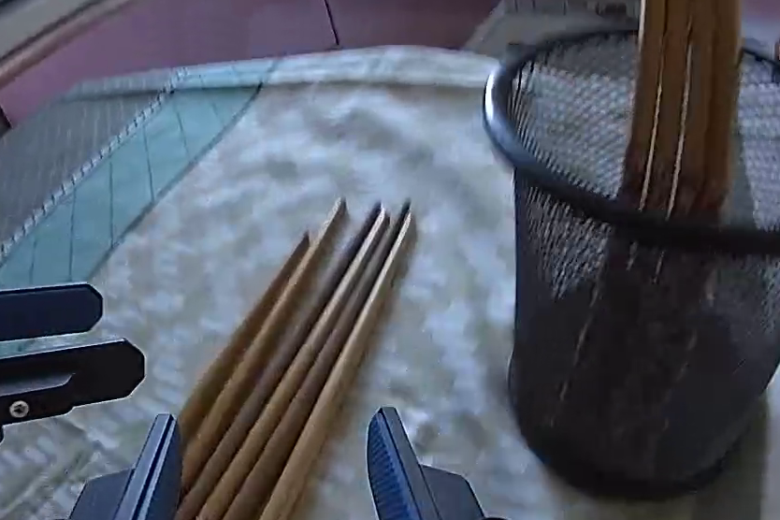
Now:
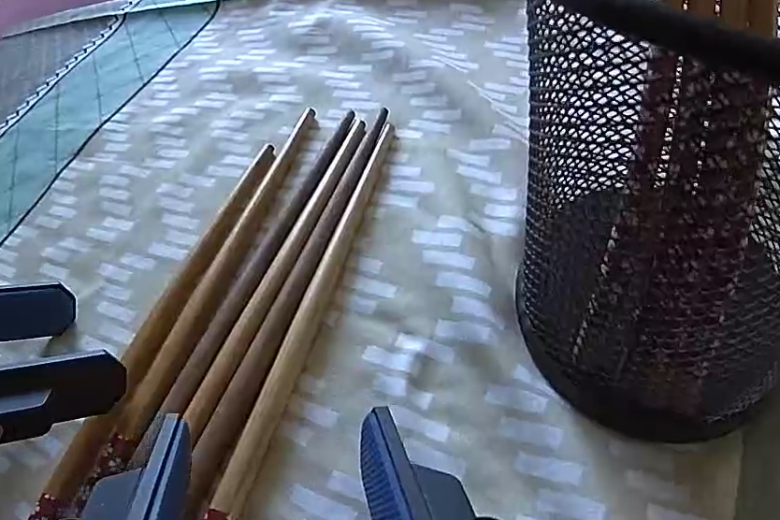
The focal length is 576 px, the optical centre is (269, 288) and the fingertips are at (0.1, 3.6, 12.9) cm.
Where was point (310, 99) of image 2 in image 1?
[342, 189]
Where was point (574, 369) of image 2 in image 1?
[552, 436]
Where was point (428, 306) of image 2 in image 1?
[435, 383]
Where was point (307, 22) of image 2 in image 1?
[341, 111]
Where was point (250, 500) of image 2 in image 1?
out of view
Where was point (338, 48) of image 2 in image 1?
[368, 138]
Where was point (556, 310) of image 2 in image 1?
[539, 386]
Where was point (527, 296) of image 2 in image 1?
[517, 374]
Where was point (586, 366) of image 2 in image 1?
[562, 433]
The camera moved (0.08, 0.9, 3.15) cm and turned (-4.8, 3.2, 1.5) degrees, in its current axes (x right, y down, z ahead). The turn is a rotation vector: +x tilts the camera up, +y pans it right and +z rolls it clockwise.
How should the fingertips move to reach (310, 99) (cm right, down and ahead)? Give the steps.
In image 1: (342, 189)
Lens distortion: too large to triangulate
Depth by eye ≈ 23.1 cm
Right of the camera ≈ 1.7 cm
Down from the camera ≈ -7.9 cm
Offset = (right, down, depth) - fingertips = (1.7, -7.9, 23.1) - (0.1, 3.6, 12.9) = (1.6, -11.5, 10.2) cm
Would closing now pinch that exact spot? no
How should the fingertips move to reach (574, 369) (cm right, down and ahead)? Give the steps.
In image 1: (552, 436)
Lens distortion: noticeable, but triangulation still works here
Without the rotation = (552, 436) rotated by (4.8, -3.2, -1.5) degrees = (512, 376)
Shift in x = 512 - 574 = -62 px
Pixels from centre = 512 - 269 = 243 px
Depth = (focal length * move right - pixels from centre * move ahead) / shift = (576 * 0.08 - 243 * 3.15) / (-62) = (46.08 - 765.45) / (-62) = -719.37 / (-62) = 11.6 cm
Right of the camera ≈ 6.9 cm
Down from the camera ≈ 1.8 cm
Offset = (right, down, depth) - fingertips = (6.9, 1.8, 11.6) - (0.1, 3.6, 12.9) = (6.8, -1.8, -1.3) cm
Would closing now pinch that exact spot? no
